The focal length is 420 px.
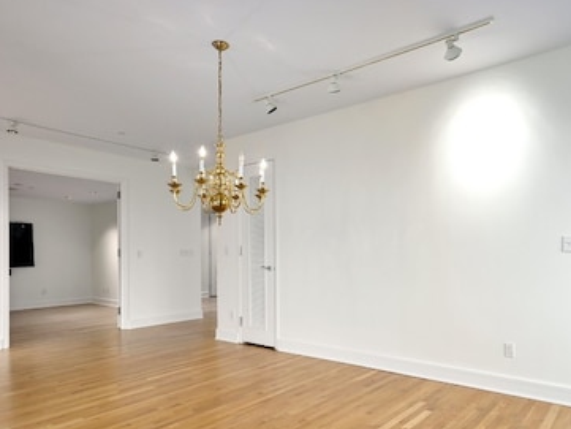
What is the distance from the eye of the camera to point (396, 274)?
425 centimetres

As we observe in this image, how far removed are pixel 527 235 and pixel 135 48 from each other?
3.59 meters

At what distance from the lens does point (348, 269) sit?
15.4ft

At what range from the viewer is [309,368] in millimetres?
4415

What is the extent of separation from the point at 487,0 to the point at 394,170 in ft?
6.16

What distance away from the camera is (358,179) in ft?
15.4

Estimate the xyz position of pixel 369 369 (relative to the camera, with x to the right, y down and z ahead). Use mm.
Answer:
(910, 1658, 4266)

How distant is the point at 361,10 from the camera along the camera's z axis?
2.94 metres

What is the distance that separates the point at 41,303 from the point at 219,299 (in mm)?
6301

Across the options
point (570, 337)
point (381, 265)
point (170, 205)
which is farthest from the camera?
point (170, 205)

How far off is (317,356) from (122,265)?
4000 mm

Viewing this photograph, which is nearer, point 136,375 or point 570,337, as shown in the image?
point 570,337

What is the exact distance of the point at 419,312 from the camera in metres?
4.02

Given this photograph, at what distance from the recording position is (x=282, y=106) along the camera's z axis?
4906 mm

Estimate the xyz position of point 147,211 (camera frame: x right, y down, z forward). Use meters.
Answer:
(-2.35, -0.02, 7.67)

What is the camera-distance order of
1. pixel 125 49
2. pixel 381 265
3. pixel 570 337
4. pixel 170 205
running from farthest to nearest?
pixel 170 205, pixel 381 265, pixel 125 49, pixel 570 337

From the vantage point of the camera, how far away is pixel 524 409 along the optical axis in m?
3.01

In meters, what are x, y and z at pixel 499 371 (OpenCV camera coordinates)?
(1.91, 1.39, 3.44)

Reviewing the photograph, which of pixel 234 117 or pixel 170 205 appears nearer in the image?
pixel 234 117

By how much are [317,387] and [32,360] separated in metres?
3.55

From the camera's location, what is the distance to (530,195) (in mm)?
3395

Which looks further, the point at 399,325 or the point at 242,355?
the point at 242,355

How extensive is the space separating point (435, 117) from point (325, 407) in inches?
113
